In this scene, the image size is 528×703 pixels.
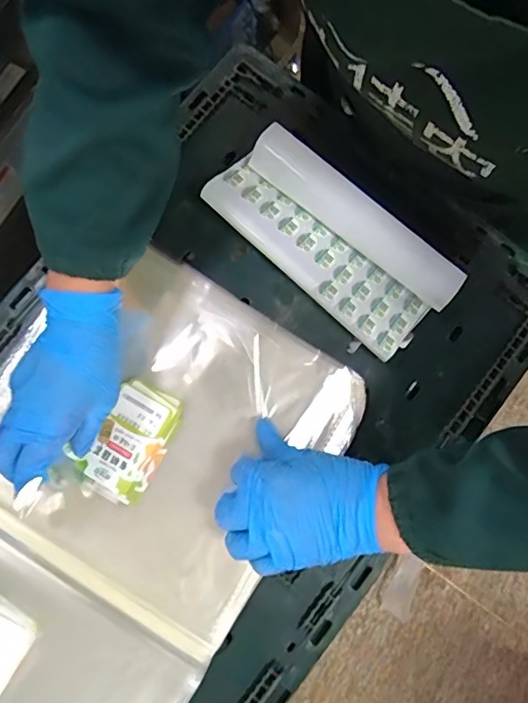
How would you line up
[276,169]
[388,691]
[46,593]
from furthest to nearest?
1. [388,691]
2. [276,169]
3. [46,593]

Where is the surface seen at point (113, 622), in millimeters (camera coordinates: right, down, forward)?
(-118, 213, 417)

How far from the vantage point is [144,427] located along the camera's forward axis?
0.436 metres

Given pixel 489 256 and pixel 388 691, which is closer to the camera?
pixel 489 256

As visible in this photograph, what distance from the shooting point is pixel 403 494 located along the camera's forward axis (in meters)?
0.347

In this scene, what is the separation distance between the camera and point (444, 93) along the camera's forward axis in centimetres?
30.9

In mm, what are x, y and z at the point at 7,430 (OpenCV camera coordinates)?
(-179, 55, 371)

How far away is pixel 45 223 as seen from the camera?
1.168ft

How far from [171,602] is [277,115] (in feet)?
1.449

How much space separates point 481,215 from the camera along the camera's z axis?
1.619 ft

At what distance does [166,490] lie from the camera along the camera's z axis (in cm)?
44.1

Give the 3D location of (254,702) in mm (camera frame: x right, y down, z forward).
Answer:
(-7, 280, 423)

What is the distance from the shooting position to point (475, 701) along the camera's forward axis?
1.181 m

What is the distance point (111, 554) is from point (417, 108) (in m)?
0.394

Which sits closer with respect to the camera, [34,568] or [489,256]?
[34,568]

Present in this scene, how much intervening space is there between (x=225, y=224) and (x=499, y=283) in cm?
25.4

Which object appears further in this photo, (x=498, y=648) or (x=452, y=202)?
(x=498, y=648)

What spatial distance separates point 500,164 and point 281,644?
39.0cm

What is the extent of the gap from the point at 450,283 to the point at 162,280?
25.0 cm

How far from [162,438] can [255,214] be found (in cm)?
20.6

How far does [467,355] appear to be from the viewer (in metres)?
0.470

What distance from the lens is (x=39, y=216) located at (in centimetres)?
35.4

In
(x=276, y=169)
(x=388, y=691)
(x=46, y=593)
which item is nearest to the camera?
(x=46, y=593)
